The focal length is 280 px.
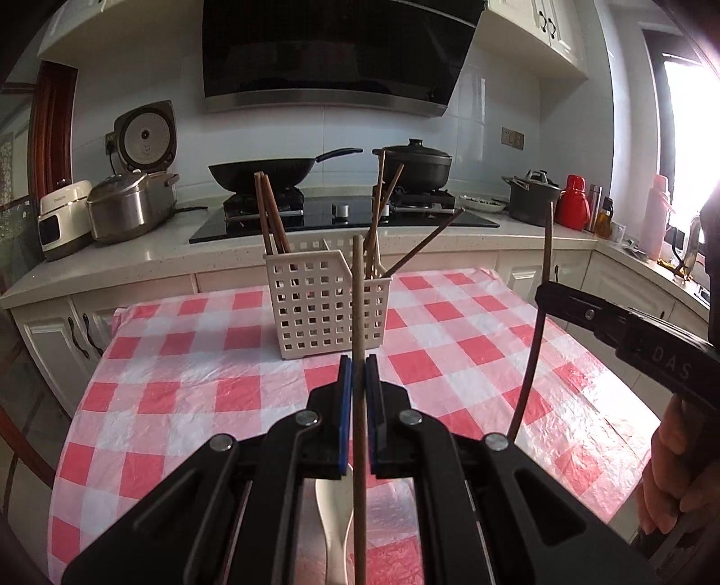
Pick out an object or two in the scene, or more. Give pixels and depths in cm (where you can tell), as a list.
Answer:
- wok (292, 173): 64.5 cm
- red-and-white checked plastic cloth (189, 360): 33.7 cm
- darker chopstick (538, 324)
- light brown chopstick (358, 288)
- red flask (572, 203): 87.1 cm
- white spoon (335, 518): 17.5 cm

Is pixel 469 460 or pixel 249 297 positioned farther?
pixel 249 297

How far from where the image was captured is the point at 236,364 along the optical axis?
34.2cm

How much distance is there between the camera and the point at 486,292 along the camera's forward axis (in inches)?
21.63

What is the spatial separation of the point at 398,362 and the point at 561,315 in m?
0.255

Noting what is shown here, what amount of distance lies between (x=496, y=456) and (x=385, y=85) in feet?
3.527

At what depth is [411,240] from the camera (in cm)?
56.7

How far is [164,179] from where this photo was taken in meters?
0.648

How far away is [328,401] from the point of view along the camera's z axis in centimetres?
9.3

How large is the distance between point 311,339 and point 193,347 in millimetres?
191

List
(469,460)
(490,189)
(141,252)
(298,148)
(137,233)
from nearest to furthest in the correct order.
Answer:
(469,460)
(141,252)
(137,233)
(298,148)
(490,189)

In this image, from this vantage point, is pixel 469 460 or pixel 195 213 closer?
pixel 469 460

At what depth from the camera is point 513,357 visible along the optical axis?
0.363m

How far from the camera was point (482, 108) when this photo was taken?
102.1 centimetres

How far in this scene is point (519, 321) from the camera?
0.453 meters

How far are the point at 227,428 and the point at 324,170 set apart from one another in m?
0.985

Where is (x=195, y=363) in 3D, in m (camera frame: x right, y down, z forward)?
(-0.228, 0.094, 0.334)

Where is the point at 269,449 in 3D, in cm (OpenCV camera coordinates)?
(-2.5, 4.3, 6.6)
